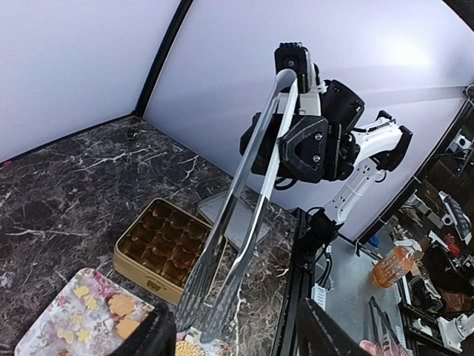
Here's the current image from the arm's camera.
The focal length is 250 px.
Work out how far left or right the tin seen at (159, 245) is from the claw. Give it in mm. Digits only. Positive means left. 135
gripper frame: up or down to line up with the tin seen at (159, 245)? down
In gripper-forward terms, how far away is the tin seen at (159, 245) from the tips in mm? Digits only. 295
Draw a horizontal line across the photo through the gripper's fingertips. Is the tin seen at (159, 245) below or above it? above
